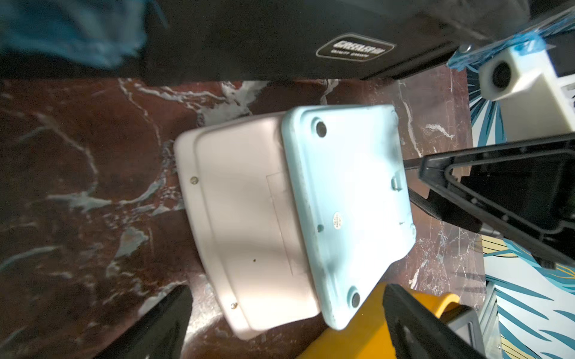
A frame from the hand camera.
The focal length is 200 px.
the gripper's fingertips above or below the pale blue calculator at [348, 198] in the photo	below
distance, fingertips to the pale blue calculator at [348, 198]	5.9 centimeters
